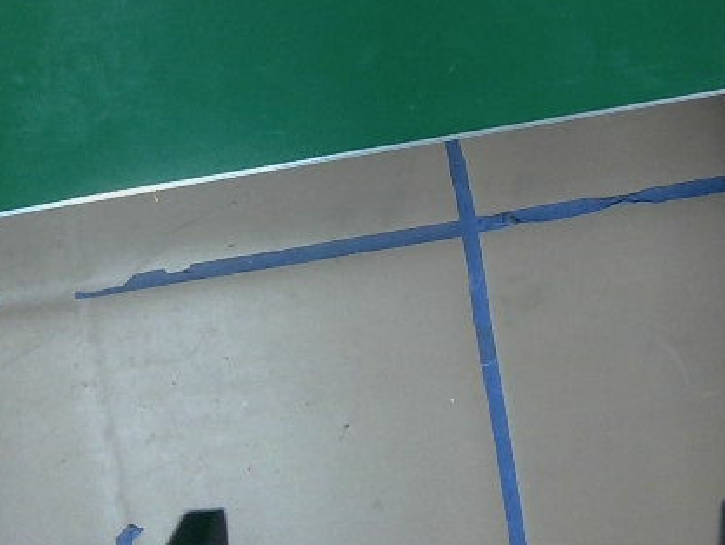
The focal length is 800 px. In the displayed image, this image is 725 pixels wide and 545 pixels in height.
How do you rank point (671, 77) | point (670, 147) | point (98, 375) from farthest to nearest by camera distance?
1. point (98, 375)
2. point (670, 147)
3. point (671, 77)

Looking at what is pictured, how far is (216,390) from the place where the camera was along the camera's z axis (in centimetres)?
51.8

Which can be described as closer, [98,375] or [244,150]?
[244,150]

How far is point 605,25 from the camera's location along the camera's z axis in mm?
398

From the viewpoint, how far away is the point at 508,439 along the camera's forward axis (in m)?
0.499

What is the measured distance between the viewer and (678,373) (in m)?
0.484

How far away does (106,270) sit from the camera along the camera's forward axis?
51.8 cm

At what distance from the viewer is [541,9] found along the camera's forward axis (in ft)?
1.316

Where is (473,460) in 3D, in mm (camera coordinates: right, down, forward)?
(69, 117, 503)

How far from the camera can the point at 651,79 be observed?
397mm

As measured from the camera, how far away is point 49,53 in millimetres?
433

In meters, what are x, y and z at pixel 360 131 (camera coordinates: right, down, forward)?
(-0.001, -0.074, 0.417)

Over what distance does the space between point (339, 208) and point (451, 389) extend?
132 mm

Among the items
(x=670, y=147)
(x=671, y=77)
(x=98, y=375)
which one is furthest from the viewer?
(x=98, y=375)

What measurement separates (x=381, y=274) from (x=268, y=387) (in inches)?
3.97

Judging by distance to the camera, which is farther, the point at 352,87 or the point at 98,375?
the point at 98,375

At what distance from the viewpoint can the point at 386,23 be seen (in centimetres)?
41.1

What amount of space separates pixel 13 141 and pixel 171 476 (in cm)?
22.7

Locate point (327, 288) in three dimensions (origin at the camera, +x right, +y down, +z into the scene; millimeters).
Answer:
(-21, 10, 503)

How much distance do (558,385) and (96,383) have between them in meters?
0.291

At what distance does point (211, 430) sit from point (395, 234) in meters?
0.171

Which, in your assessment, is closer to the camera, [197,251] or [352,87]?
[352,87]

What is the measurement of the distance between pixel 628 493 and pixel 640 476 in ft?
0.043
